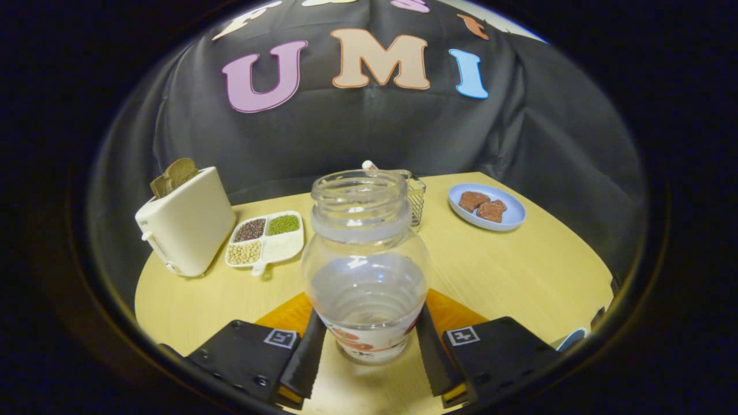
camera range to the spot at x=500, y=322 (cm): 7
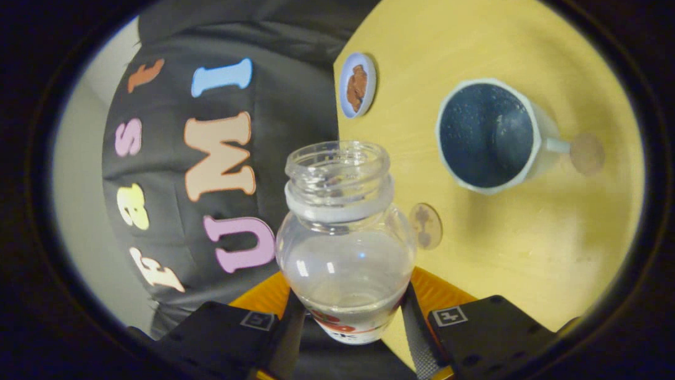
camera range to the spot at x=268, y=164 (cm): 75
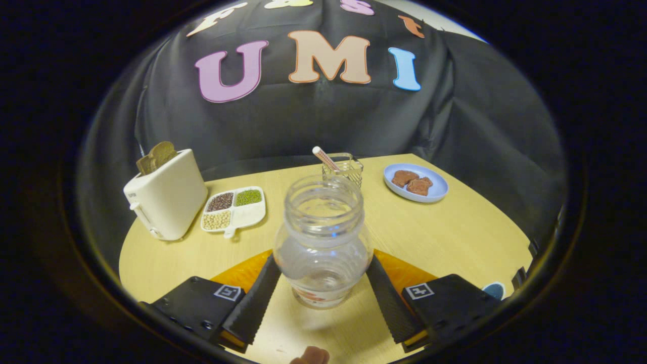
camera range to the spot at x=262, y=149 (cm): 60
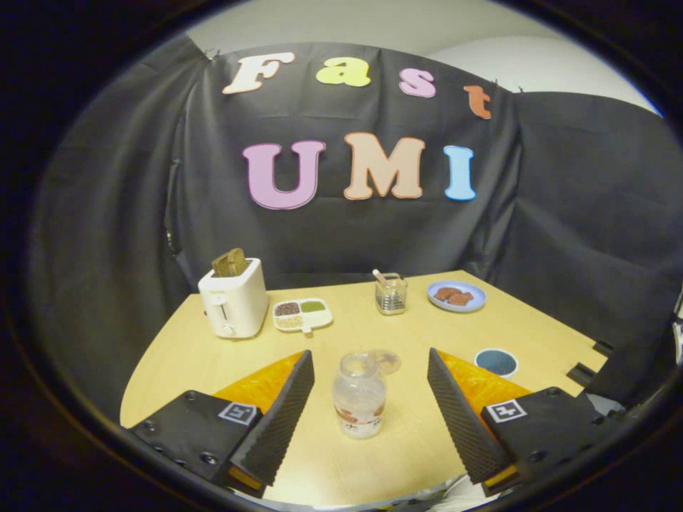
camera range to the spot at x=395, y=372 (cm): 39
